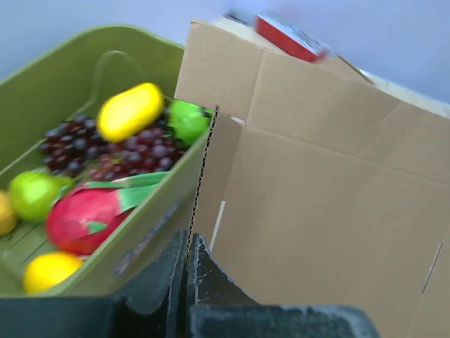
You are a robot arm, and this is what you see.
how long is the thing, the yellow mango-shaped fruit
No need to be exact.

~11 centimeters

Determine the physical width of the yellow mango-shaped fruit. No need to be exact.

~6 centimeters

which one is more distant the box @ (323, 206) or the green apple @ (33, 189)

The green apple

